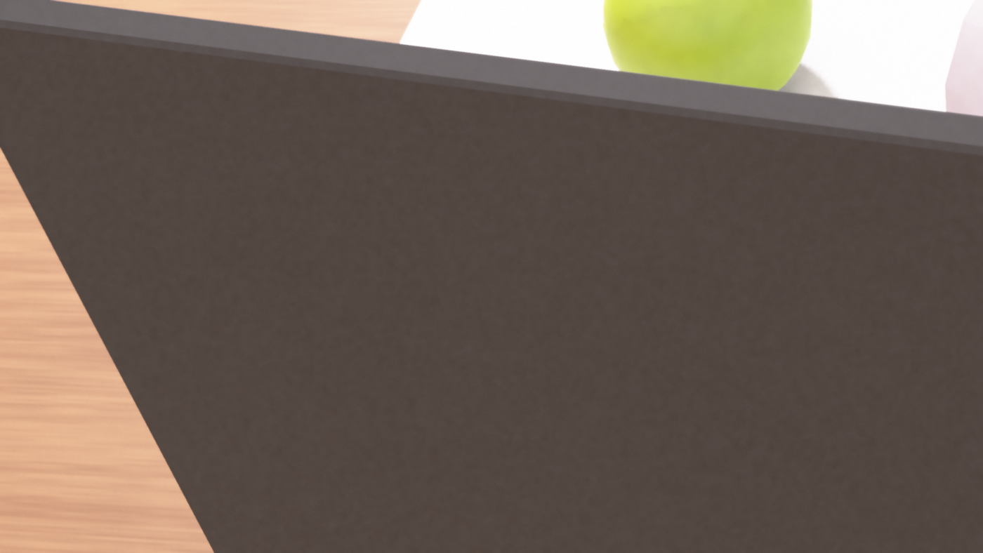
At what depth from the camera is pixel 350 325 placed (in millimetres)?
657

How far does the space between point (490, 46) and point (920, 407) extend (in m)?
0.699

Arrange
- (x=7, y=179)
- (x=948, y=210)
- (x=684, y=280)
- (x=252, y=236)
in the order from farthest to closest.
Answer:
(x=7, y=179)
(x=252, y=236)
(x=684, y=280)
(x=948, y=210)

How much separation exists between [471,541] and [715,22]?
1.676ft

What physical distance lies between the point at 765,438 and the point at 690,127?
3.20 inches

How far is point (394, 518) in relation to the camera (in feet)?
2.314

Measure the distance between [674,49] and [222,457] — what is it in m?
0.502

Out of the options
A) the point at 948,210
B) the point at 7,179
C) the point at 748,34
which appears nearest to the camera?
the point at 948,210

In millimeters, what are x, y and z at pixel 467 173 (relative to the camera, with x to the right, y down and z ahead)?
(-4, -17, 605)

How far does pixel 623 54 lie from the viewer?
120.7cm

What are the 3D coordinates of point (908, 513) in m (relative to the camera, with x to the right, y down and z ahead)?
(0.074, 0.042, 0.629)

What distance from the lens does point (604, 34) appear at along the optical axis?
1.221 meters

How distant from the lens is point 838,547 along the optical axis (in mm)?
647

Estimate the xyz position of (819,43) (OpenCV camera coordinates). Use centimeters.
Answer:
(11.5, -8.2, 124.5)

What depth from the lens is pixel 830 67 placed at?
1236 millimetres

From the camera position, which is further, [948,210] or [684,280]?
[684,280]

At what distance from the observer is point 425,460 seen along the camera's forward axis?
2.242 feet

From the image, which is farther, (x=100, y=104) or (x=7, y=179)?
(x=7, y=179)

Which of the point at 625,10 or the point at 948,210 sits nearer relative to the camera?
the point at 948,210

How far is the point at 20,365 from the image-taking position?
1245 mm

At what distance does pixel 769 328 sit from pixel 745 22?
0.593 metres

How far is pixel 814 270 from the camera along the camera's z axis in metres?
0.585

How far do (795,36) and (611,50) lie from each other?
63 millimetres
